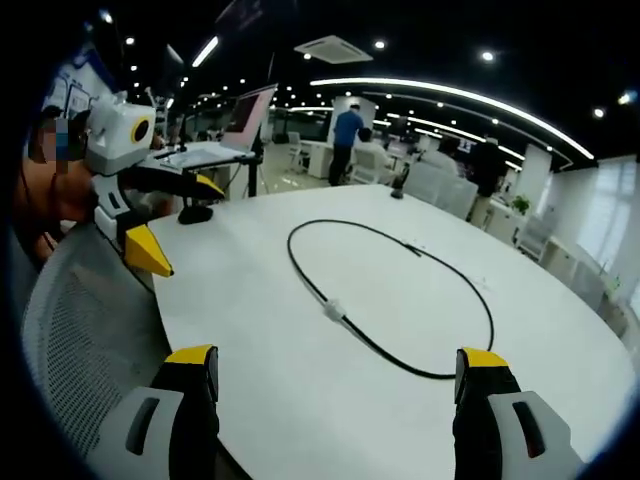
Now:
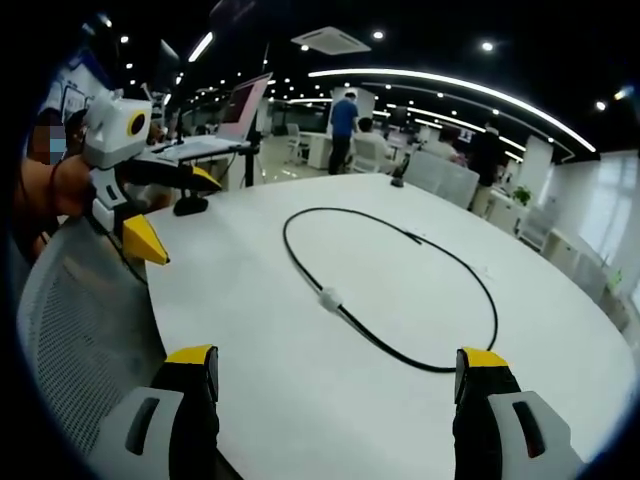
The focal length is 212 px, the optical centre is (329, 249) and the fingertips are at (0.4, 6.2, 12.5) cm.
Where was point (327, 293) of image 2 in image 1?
[331, 304]
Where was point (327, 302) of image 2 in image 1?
[332, 313]
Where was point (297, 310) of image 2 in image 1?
[302, 320]
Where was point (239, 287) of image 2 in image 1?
[246, 297]
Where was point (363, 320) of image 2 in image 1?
[365, 330]
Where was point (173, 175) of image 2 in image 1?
[177, 182]
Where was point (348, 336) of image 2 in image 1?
[350, 345]
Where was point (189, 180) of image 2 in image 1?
[193, 188]
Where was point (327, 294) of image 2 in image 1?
[331, 305]
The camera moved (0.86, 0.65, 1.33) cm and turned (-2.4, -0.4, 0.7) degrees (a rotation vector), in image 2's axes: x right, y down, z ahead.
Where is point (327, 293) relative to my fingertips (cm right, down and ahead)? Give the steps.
Same point in image 1: (331, 304)
Lens distortion: small
With the camera's turn undone = (331, 304) rotated by (2.4, 0.4, -0.7) degrees = (333, 295)
Disparity in x = 333 - 327 = 6 px, too small to triangulate
Depth: about 29.1 cm
Right of the camera = (x - centre x) * depth / focal length = (327 - 329) * 29.1 / 212 = -0.3 cm
Down from the camera = (y - centre y) * depth / focal length = (293 - 249) * 29.1 / 212 = 6.0 cm
From the fingertips = (right, down, depth) - fingertips = (-0.3, 6.0, 29.1) - (0.4, 6.2, 12.5) = (-0.7, -0.2, 16.6) cm
Between the fingers? no
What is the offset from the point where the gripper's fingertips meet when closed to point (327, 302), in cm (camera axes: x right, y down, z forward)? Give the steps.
Same point in image 1: (332, 313)
Lens distortion: small
With the camera's turn undone = (332, 313) rotated by (2.4, 0.4, -0.7) degrees = (334, 303)
Disparity in x = 334 - 327 = 7 px, too small to triangulate
Depth: about 28.8 cm
Right of the camera = (x - centre x) * depth / focal length = (327 - 329) * 28.8 / 212 = -0.3 cm
Down from the camera = (y - centre y) * depth / focal length = (302 - 249) * 28.8 / 212 = 7.2 cm
From the fingertips = (right, down, depth) - fingertips = (-0.3, 7.2, 28.8) - (0.4, 6.2, 12.5) = (-0.7, 1.0, 16.3) cm
Between the fingers? no
